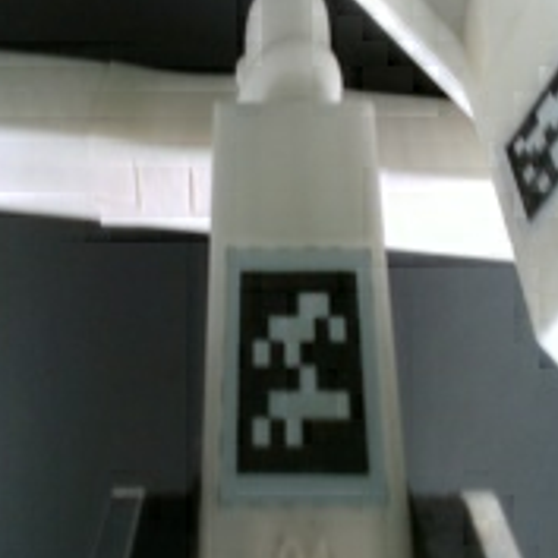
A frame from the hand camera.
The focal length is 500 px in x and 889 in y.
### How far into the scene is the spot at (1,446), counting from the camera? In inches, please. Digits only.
11.3

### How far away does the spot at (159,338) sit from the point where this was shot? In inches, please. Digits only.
10.0

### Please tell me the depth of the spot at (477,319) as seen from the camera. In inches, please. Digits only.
9.8

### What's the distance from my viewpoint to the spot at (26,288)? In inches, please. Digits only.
9.5

